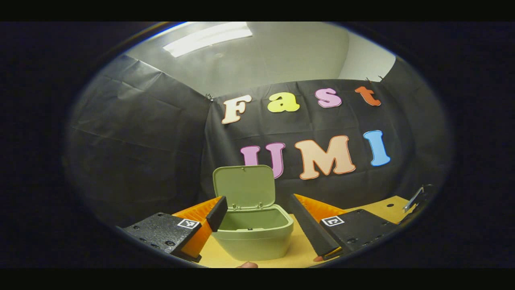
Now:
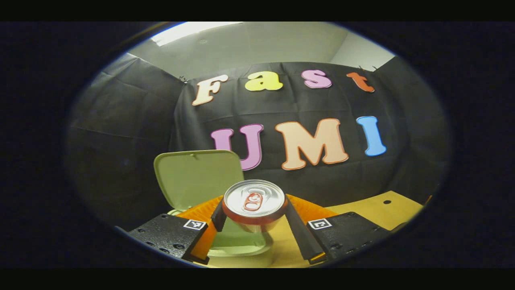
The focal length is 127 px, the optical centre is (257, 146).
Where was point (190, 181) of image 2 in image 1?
[238, 185]
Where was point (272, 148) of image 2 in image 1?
[291, 162]
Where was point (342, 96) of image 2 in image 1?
[351, 113]
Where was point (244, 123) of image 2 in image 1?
[269, 141]
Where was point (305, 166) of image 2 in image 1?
[319, 176]
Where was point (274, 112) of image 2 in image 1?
[293, 131]
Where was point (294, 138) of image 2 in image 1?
[310, 153]
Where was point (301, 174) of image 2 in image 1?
[315, 183]
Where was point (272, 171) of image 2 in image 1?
[291, 180]
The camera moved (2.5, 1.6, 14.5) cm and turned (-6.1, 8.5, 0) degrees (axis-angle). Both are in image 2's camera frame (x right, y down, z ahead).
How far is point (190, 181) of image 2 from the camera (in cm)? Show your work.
Match in image 1: (238, 185)
Lens distortion: too large to triangulate
Estimated depth ≈ 23.6 cm
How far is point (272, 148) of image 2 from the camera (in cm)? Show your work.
Match in image 1: (291, 162)
Lens distortion: small
With the camera's turn undone = (291, 162) rotated by (6.1, -8.5, 0) degrees = (271, 148)
Parallax in x = 271 - 272 = -1 px, too small to triangulate
Estimated depth ≈ 62.7 cm
